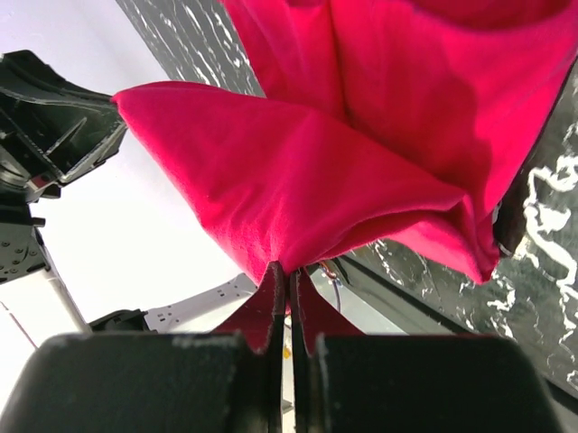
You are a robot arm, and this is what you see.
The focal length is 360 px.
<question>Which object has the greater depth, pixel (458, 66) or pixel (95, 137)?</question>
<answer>Pixel (95, 137)</answer>
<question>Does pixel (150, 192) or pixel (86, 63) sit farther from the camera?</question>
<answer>Pixel (150, 192)</answer>
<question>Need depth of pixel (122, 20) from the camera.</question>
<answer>Roughly 0.678 metres</answer>
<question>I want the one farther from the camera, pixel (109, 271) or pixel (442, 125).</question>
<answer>Pixel (109, 271)</answer>
